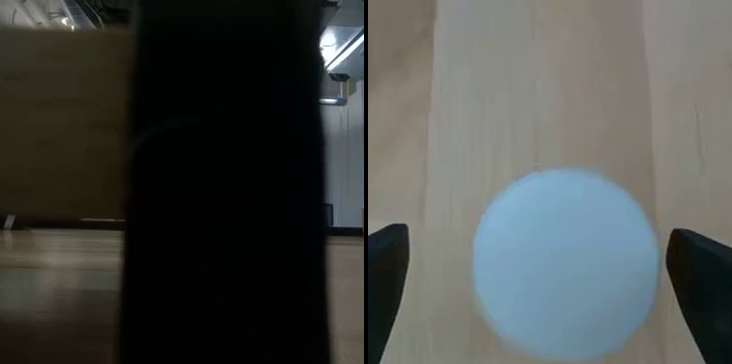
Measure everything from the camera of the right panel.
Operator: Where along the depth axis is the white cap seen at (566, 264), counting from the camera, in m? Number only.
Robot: 0.100
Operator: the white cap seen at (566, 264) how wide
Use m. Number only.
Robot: 0.044
